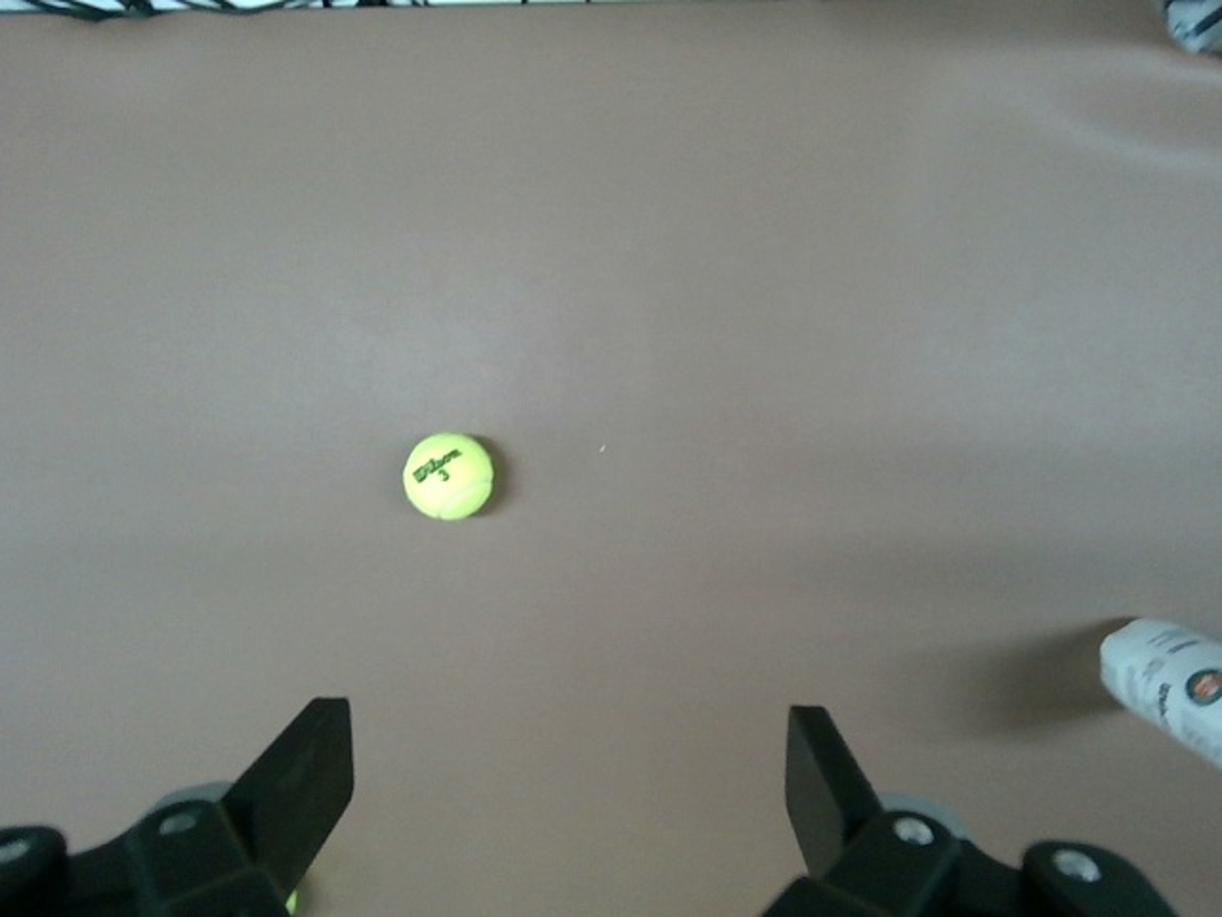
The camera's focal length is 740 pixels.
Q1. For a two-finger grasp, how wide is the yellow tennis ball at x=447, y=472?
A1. 6.7 centimeters.

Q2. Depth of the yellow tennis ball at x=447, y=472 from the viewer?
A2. 56.4 centimeters.

